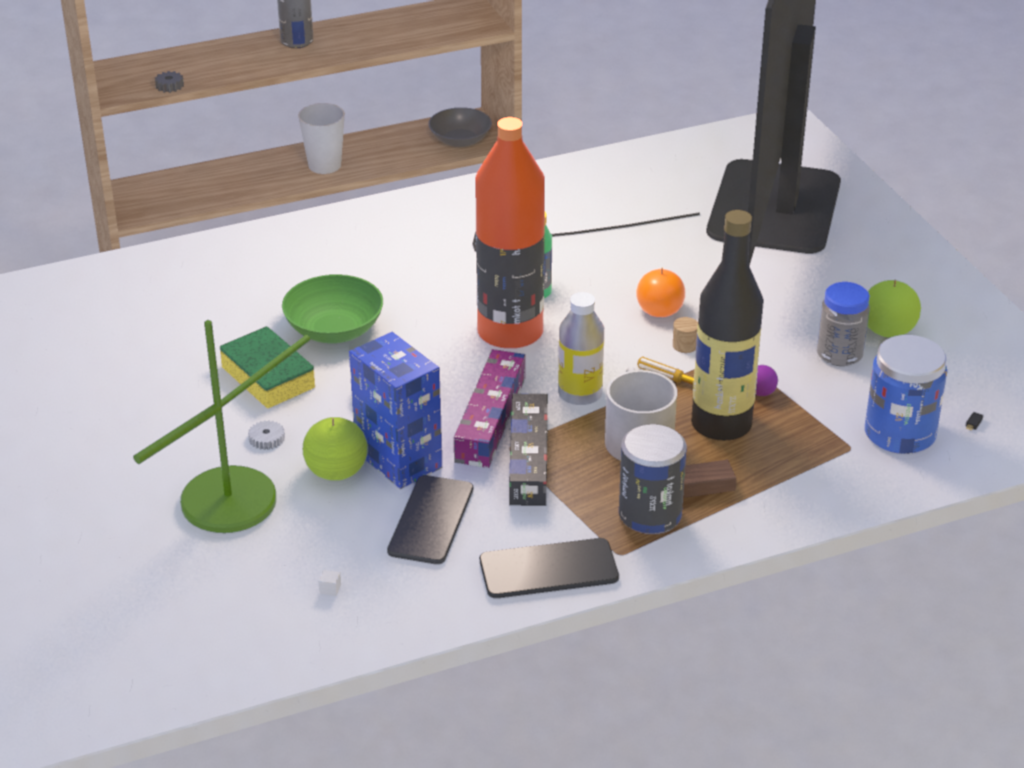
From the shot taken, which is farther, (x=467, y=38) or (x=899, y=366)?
(x=467, y=38)

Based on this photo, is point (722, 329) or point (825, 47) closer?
point (722, 329)

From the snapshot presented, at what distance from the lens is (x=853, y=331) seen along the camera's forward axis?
249.7 cm

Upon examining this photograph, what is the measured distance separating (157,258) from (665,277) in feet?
2.333

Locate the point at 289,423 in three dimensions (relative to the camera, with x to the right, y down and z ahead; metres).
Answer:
(-0.277, 0.049, 2.445)

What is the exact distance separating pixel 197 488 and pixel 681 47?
263.3 centimetres

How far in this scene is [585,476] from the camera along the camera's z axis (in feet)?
7.751

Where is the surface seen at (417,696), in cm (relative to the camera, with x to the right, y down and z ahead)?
(-14.5, 47.8, 300.7)

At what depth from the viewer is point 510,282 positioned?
250.4cm

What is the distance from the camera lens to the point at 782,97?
2646 mm

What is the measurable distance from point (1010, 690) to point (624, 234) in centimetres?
94.1

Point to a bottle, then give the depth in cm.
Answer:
[728, 340], 232.3 cm

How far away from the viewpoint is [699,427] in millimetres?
2422

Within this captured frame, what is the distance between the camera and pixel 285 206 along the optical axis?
13.490 ft

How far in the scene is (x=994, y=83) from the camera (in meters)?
4.527

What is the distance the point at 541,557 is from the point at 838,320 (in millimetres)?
534

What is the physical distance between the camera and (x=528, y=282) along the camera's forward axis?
8.242 ft

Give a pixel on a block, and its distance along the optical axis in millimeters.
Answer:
(709,478), 2325 millimeters

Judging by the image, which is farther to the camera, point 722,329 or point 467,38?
point 467,38
